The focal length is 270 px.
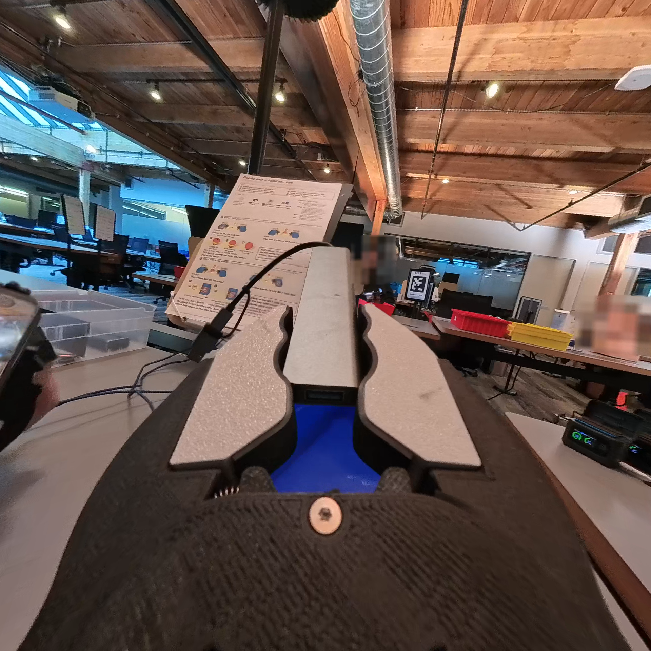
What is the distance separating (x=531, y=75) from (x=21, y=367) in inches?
154.69

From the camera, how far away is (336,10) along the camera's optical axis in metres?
2.037

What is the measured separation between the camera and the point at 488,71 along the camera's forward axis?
2.570 meters

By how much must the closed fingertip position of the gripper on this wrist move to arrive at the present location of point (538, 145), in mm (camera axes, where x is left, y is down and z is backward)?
(-2740, -2313, -3374)

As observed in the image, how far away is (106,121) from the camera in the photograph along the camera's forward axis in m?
4.878

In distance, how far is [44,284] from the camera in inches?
36.51

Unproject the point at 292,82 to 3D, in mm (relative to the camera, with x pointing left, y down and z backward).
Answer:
(465, -3385, -3806)

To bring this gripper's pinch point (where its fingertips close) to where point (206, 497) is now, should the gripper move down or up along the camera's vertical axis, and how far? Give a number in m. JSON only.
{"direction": "down", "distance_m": 0.043}

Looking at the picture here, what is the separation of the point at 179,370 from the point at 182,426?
56.9cm

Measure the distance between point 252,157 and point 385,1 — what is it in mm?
1804

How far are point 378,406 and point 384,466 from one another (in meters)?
0.015

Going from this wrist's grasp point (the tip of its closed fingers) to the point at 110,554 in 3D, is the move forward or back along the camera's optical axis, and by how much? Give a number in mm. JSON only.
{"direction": "back", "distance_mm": 96}

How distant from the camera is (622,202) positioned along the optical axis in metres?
4.916

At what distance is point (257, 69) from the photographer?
3240 mm

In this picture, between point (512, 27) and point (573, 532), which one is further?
point (512, 27)

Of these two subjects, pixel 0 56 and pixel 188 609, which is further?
pixel 0 56

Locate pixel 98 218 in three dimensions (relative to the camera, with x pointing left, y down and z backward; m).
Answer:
(2.235, -1.055, -2.685)

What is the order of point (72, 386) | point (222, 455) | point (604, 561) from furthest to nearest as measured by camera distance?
point (72, 386) > point (604, 561) > point (222, 455)

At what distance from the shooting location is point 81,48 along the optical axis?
382.0 cm

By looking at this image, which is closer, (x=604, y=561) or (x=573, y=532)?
(x=573, y=532)

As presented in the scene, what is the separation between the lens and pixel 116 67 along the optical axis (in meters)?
3.714

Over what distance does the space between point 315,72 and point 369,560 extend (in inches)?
123.79

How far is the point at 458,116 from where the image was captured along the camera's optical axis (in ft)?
12.204

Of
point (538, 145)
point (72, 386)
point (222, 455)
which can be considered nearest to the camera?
point (222, 455)

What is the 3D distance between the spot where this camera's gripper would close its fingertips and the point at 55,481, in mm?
333

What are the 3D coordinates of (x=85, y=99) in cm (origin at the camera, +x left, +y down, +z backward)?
(395.5, -372.6, -449.7)
